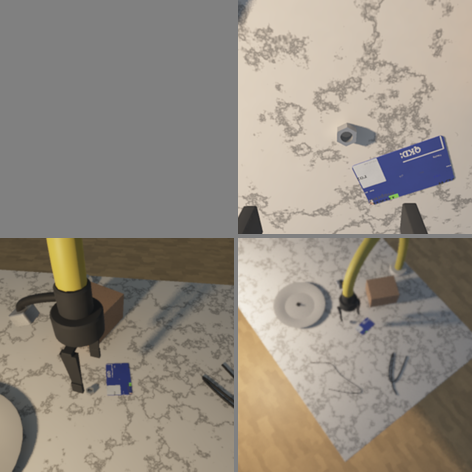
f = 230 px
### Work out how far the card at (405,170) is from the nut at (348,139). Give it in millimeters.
66 millimeters

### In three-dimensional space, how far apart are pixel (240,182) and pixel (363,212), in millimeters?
127 millimeters

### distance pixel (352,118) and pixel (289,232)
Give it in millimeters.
155 millimeters

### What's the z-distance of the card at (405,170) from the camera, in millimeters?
218 millimeters

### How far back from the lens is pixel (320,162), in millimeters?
209 millimeters

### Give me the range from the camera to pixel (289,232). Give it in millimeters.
247 millimeters

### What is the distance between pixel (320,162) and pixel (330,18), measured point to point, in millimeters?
121 millimeters

